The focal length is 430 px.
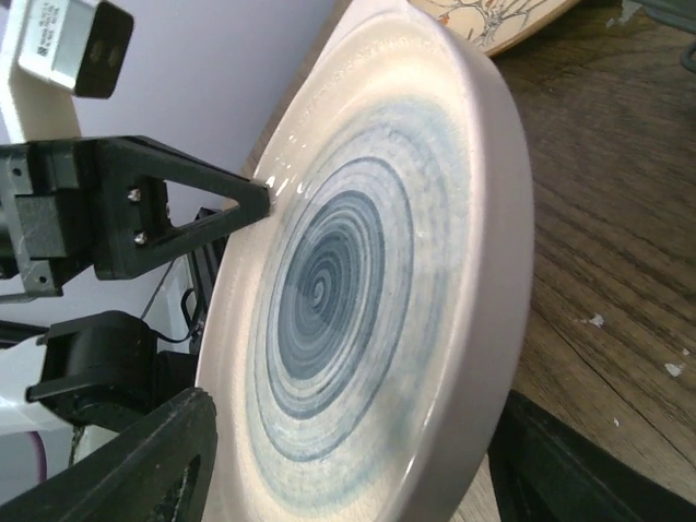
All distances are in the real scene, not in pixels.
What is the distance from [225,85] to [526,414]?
0.58m

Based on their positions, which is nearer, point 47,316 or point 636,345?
point 636,345

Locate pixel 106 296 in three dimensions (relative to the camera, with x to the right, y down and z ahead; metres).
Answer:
(-0.379, 0.056, 0.661)

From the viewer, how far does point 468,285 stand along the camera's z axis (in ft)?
0.23

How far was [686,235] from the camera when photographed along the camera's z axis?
17.3 cm

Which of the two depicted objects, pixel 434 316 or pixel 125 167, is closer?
pixel 434 316

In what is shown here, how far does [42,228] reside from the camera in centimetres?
17.3

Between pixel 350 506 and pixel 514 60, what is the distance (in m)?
0.27

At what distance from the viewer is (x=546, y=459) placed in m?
0.07

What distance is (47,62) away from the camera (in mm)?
176

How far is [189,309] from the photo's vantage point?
53.9 cm

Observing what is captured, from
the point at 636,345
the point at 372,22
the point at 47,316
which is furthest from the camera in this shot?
the point at 47,316

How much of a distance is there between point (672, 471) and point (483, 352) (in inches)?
5.67

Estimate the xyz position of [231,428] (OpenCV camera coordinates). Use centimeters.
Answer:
(-5.1, 7.3, 18.5)

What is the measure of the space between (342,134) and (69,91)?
0.397 ft

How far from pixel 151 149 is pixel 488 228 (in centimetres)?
18.4

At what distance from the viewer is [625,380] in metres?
0.17

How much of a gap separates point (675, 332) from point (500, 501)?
128 millimetres

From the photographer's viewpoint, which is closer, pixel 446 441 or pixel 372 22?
pixel 446 441

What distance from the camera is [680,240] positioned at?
17.4 centimetres

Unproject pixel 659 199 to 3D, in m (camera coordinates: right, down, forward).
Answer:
(0.135, -0.027, 0.184)

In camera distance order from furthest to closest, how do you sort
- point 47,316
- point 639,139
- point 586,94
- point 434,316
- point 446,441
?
1. point 47,316
2. point 586,94
3. point 639,139
4. point 434,316
5. point 446,441

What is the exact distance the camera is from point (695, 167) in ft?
0.58
